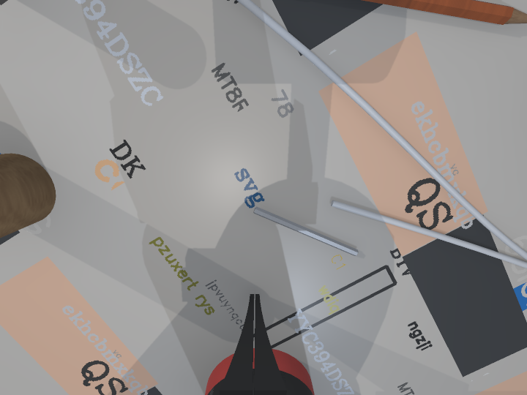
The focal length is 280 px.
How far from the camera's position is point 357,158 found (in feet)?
0.473

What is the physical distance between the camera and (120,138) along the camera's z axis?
0.455 feet

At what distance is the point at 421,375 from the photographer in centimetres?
18.0

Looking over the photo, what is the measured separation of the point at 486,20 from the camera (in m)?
0.126

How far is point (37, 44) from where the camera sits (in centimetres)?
12.7

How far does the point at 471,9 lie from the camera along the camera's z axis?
122 millimetres

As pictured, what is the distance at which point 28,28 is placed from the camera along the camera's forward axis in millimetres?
126

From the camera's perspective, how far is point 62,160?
0.140m

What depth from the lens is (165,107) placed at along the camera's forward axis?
0.135 metres
